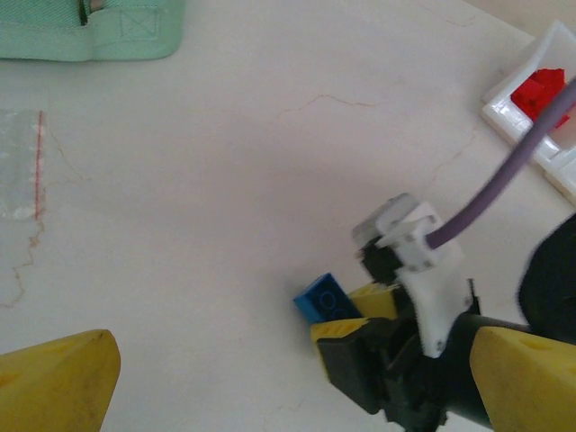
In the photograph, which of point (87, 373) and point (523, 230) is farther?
point (523, 230)

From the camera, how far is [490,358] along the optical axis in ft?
0.279

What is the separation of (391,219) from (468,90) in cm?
39.6

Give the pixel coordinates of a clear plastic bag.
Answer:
(18, 175)

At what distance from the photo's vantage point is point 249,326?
0.276 m

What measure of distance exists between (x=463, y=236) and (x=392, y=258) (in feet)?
0.821

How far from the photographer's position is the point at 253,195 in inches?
12.39

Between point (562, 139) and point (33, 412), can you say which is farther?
point (562, 139)

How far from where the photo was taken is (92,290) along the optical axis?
0.246 m

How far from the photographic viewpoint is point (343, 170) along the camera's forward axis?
1.180 feet

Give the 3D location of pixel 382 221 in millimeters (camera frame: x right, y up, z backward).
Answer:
(47, -3, -180)

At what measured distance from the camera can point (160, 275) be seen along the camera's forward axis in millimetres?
265

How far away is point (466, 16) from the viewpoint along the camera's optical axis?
0.544 m

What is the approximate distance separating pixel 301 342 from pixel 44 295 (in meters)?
0.188

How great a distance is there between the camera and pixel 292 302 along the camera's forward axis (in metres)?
0.294

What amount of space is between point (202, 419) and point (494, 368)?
0.220 meters

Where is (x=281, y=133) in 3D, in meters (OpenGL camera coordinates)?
(-0.007, 0.080, -0.348)

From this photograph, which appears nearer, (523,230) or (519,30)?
(523,230)
